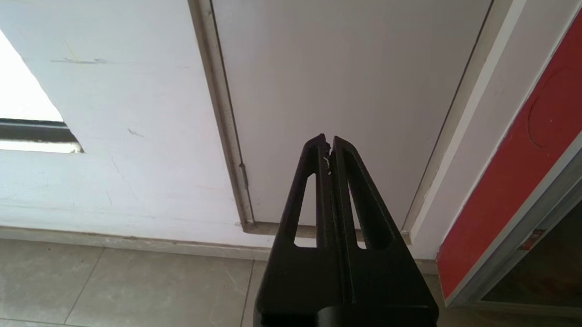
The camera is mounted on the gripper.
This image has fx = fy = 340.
1. Tell me the distance between the camera and the point at (84, 165). [cm] Format: JSON
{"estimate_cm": 96.4}
2. Which is further off, the point at (53, 295) or the point at (515, 142)? Format: JSON
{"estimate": "point at (53, 295)"}
3. What's the distance from my viewpoint to the white panel located at (340, 75) in cm? Format: JSON
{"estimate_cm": 69.2}
4. how much behind the point at (290, 98) is the point at (187, 222)
[cm] Format: JSON
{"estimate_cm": 38.0}
